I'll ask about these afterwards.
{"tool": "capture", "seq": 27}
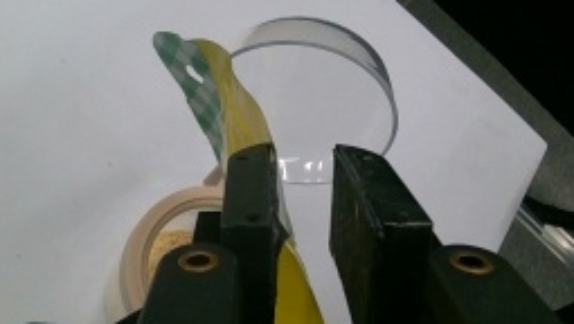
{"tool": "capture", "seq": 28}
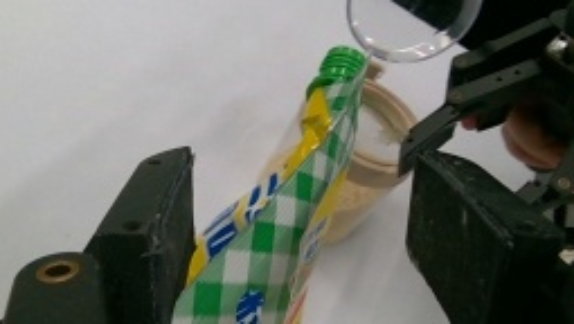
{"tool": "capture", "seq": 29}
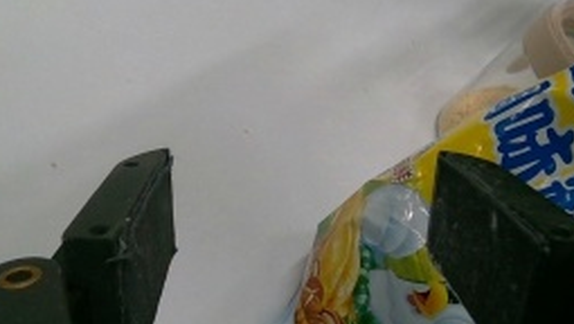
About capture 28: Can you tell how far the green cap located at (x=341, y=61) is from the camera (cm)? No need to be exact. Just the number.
18
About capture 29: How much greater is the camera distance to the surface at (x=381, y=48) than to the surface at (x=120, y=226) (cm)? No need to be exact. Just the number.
28
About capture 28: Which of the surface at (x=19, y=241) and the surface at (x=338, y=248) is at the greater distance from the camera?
surface at (x=338, y=248)
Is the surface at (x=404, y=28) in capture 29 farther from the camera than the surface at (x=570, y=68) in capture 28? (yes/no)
yes
